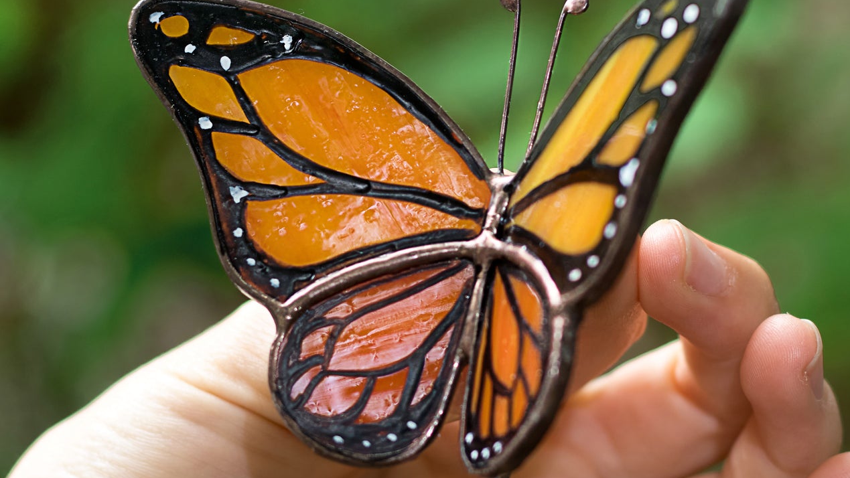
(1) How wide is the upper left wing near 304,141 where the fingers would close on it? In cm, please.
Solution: 4.2 cm
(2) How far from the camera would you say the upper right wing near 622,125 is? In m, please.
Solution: 0.199 m
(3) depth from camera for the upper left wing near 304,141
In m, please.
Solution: 0.233 m
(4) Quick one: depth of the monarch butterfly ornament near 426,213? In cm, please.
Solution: 22.9 cm
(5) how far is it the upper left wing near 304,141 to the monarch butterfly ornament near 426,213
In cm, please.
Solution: 2.5 cm
